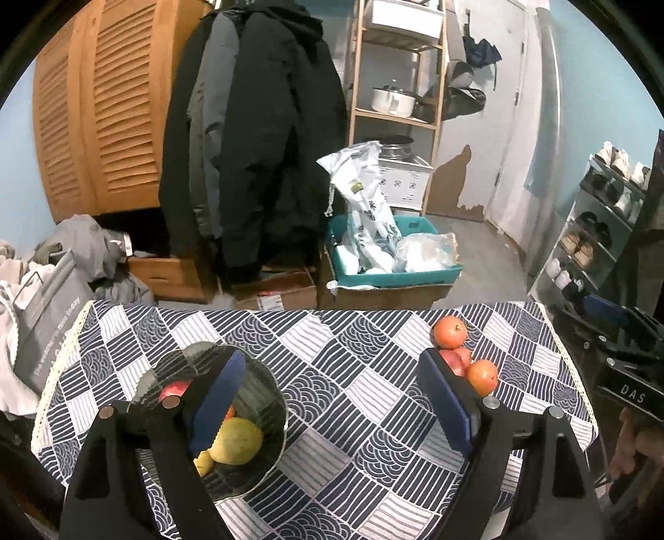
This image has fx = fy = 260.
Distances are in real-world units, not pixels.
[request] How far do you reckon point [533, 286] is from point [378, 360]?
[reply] 50.1 in
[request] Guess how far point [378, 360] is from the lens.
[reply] 16.0 in
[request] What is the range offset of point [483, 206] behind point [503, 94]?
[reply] 24.1 in
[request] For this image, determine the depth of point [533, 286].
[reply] 43.2 in
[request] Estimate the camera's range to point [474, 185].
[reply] 62.5 in
